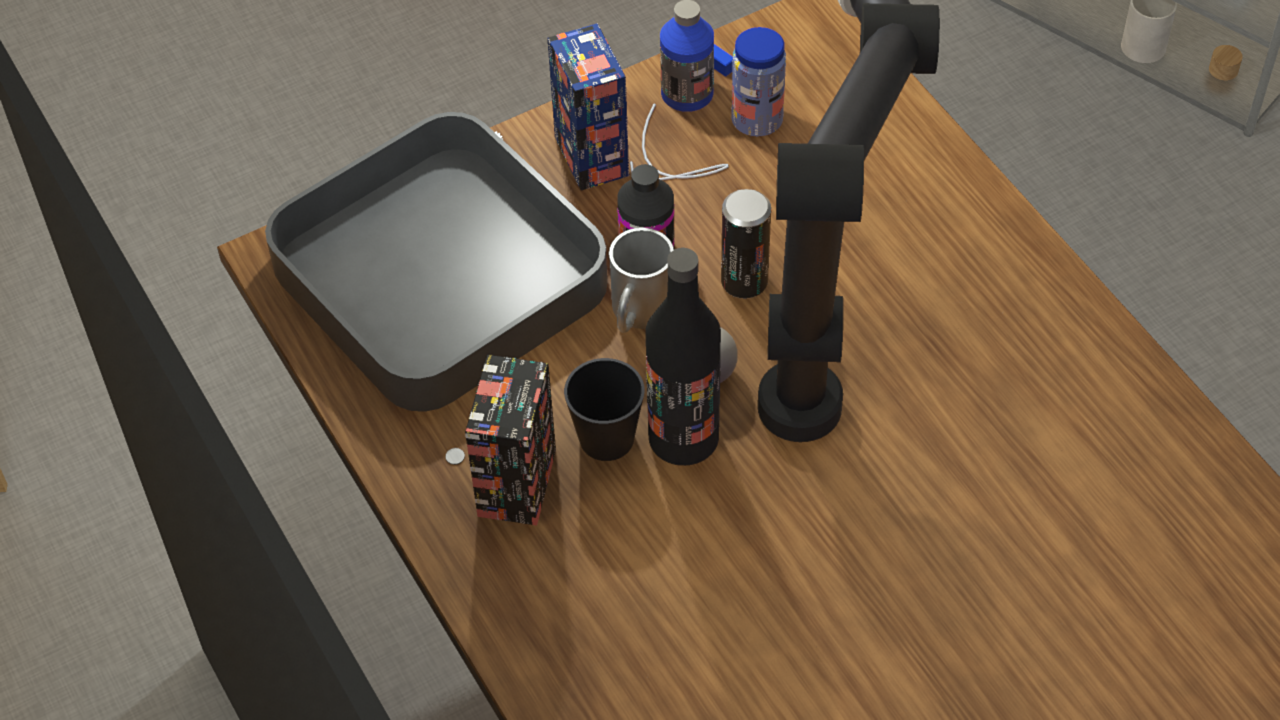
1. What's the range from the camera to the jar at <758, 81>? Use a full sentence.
The distance between the camera and the jar at <758, 81> comes out to 253 centimetres.
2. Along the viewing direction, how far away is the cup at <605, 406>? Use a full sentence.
Relative to the camera, the cup at <605, 406> sits at a depth of 236 centimetres.
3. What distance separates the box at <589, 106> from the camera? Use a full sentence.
Looking through the camera, the box at <589, 106> is about 246 centimetres away.
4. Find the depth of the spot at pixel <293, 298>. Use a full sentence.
The camera is separated from the spot at pixel <293, 298> by 248 centimetres.
